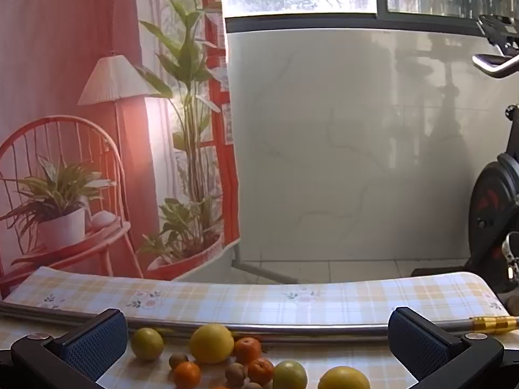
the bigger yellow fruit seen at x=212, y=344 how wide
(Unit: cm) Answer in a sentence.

The true width of the bigger yellow fruit seen at x=212, y=344 is 6.2 centimetres.

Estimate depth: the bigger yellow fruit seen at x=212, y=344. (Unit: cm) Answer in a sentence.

From where the picture was taken, the bigger yellow fruit seen at x=212, y=344 is about 51.7 centimetres away.

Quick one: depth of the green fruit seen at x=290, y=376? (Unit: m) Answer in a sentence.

The estimated depth of the green fruit seen at x=290, y=376 from the camera is 0.455 metres.

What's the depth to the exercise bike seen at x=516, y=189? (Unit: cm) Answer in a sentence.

The distance between the lens and the exercise bike seen at x=516, y=189 is 108.1 centimetres.

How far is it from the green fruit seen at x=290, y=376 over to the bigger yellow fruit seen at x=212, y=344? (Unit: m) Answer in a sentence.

Between the green fruit seen at x=290, y=376 and the bigger yellow fruit seen at x=212, y=344, the distance is 0.120 metres.

